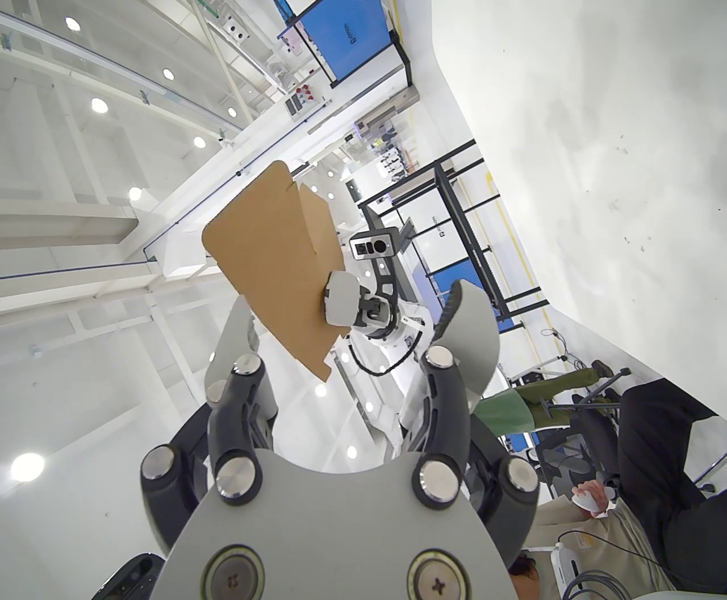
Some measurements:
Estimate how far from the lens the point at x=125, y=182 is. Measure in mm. Roughly 3373mm
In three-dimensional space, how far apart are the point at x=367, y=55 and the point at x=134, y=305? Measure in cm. Roughly 425.4cm
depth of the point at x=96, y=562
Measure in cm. Roughly 213.1cm
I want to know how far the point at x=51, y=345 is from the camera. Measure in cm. Roughly 252.5cm
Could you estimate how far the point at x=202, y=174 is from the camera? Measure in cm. Roughly 346.3cm
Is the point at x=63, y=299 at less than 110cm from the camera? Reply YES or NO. NO
